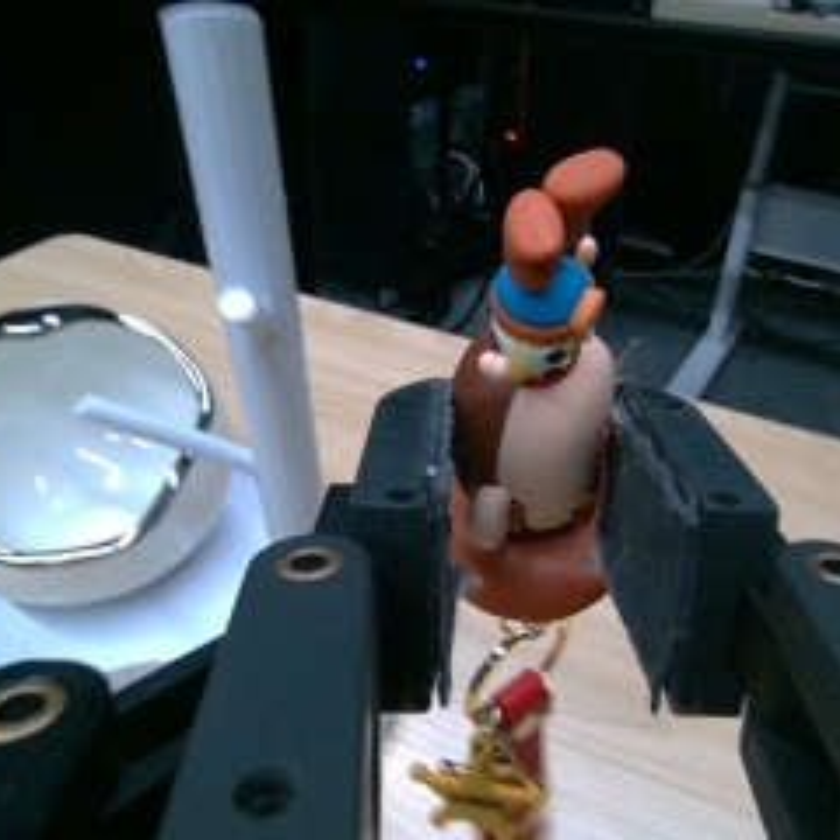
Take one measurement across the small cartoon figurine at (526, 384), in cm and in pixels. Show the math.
Physical span ≈ 2.1 cm
Edge pixels: (453, 382), (614, 388)
Apparent span = √((614 − 453)² + (388 − 382)²) = 161 px
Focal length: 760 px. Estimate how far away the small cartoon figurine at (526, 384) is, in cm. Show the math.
Depth = focal length × physical span / apparent span = 760 × 2.1 / 161 = 9.9 cm
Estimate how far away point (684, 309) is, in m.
1.889
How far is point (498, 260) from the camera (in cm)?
201.3
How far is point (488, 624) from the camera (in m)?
0.352
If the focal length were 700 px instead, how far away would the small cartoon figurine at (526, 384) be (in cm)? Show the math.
Depth = focal length × physical span / apparent span = 700 × 2.1 / 161 = 9.1 cm
